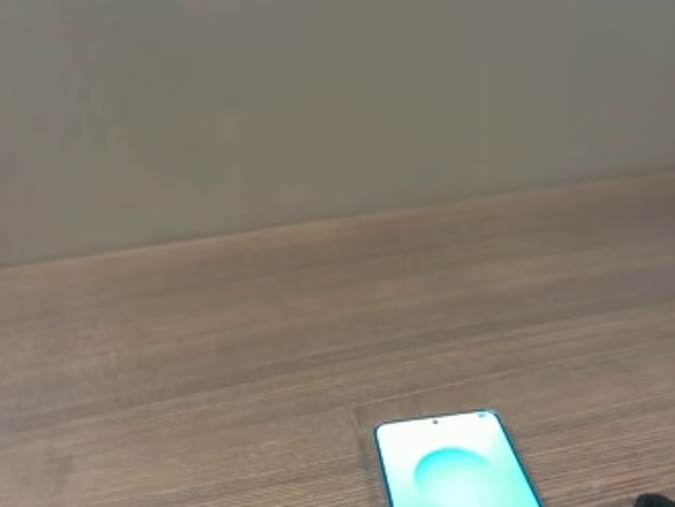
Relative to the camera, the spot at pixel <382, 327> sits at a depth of 46 centimeters.
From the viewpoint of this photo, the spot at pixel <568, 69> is 62 centimeters away.
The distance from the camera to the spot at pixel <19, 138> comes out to 55 centimeters.
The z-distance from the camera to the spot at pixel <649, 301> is 46 centimeters.
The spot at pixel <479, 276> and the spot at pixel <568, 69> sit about 24 centimeters from each other.
